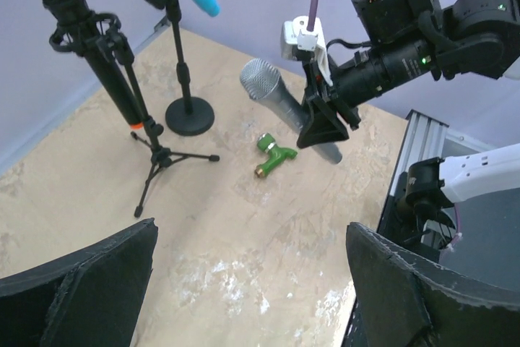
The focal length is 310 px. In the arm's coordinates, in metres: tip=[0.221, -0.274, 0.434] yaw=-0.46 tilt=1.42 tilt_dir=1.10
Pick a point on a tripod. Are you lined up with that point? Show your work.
Tripod: pixel (102, 47)
Going straight down, the gripper lands at: (242, 332)
Error right in the picture ≈ -0.181 m
Error up in the picture ≈ 0.269 m
Picture right, in the arm's axes = (cos(yaw), sin(yaw)) = (cos(-0.46), sin(-0.46)) = (0.896, -0.444)
Picture up, in the arm's axes = (-sin(yaw), cos(yaw)) = (0.444, 0.896)
Move = error right × picture right + error up × picture up = -0.181 × (0.896, -0.444) + 0.269 × (0.444, 0.896) = (-0.043, 0.321) m
Goal = tip + move = (0.221, -0.274) + (-0.043, 0.321) = (0.178, 0.047) m
Length of the move = √((-0.043)² + 0.321²) = 0.324 m
Lined up (within 0.02 m)? 0.324 ≥ 0.02, so no
